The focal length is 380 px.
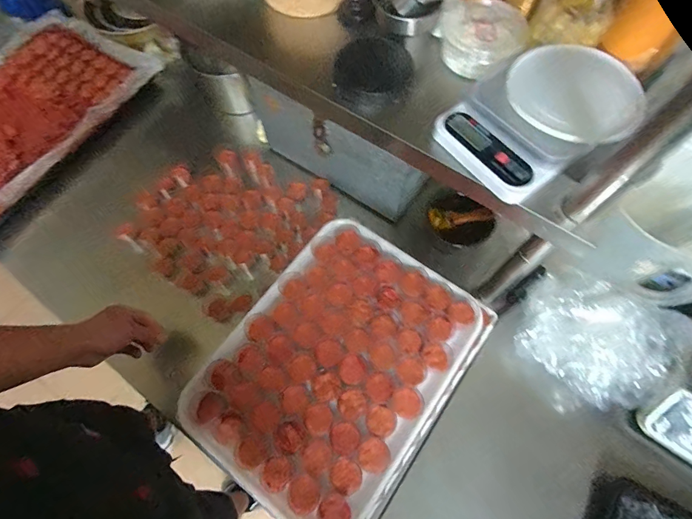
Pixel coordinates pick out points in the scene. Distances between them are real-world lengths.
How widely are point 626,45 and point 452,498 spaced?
2.366 ft

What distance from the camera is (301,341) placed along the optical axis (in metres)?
0.591

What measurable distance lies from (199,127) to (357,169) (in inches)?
22.23

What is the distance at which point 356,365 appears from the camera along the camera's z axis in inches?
22.49

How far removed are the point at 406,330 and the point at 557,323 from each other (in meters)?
0.260

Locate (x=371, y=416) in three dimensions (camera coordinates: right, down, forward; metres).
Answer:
(0.036, 0.226, 0.541)

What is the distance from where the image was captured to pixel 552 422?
0.670 m

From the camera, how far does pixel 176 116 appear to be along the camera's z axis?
3.318 feet

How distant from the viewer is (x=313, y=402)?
54.9cm

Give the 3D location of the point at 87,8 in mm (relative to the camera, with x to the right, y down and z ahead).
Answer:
(-692, -669, 1006)

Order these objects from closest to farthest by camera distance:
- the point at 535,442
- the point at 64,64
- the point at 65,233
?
the point at 535,442
the point at 65,233
the point at 64,64

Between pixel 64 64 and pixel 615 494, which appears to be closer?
pixel 615 494

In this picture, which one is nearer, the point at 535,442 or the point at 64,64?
the point at 535,442

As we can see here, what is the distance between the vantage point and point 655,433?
0.610 metres

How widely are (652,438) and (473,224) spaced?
17.99 inches

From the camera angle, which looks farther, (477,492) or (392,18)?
(477,492)

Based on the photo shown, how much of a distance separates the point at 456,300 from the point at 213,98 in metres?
0.733

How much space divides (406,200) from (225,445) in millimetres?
516

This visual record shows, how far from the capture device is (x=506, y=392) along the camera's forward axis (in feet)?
2.339

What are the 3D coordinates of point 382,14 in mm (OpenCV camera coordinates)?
(51, -342, 527)

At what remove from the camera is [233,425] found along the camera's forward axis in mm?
540

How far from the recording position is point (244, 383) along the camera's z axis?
562 mm

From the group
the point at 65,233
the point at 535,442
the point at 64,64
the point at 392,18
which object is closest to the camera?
the point at 392,18
